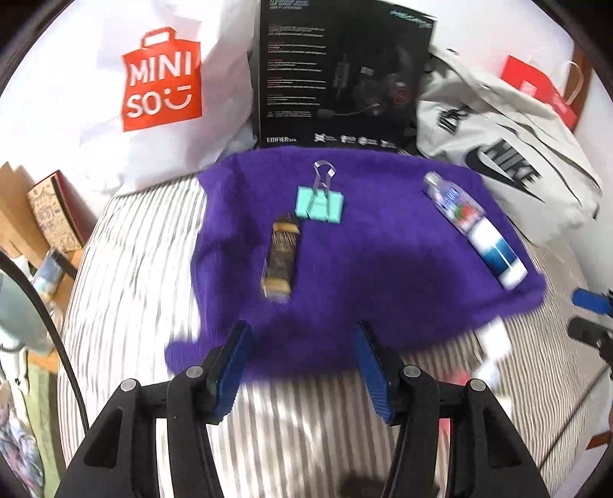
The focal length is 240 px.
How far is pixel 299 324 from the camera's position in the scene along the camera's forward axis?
0.166 metres

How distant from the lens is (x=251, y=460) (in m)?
0.116

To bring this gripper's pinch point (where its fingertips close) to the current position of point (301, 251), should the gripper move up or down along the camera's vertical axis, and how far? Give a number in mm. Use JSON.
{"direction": "up", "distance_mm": 47}

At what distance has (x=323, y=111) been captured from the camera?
0.834ft

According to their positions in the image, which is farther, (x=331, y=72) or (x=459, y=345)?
(x=331, y=72)

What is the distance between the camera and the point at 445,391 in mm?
65

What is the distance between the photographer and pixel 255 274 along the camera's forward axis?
18.2 centimetres

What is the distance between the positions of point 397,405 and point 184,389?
0.071 meters

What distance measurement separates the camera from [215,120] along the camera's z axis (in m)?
0.203

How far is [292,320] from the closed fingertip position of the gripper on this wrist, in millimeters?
38

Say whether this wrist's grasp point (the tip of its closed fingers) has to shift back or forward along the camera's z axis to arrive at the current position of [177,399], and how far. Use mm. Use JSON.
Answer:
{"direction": "back", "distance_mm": 72}

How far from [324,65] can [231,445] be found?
371 millimetres

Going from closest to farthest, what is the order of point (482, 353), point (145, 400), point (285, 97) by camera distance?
1. point (145, 400)
2. point (482, 353)
3. point (285, 97)

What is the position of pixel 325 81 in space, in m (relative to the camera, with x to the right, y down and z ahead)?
(0.026, -0.222, 0.217)

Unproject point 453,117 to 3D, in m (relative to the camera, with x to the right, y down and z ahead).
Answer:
(0.217, -0.214, 0.237)

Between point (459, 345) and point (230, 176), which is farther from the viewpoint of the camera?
point (230, 176)

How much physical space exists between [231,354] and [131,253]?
191 mm

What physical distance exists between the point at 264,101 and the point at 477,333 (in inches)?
13.44

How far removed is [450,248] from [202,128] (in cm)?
29.2

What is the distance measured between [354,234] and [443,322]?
11.5 cm

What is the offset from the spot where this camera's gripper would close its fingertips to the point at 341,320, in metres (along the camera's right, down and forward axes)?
(0.029, 0.005, 0.039)

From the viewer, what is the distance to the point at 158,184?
254 millimetres

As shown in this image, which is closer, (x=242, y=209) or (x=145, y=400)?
(x=145, y=400)

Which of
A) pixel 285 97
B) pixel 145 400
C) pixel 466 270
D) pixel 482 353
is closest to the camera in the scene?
pixel 145 400

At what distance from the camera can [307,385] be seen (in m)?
0.149

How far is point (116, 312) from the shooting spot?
16.3 cm

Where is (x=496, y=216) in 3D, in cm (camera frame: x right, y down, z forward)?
(25.2, -6.5, 22.5)
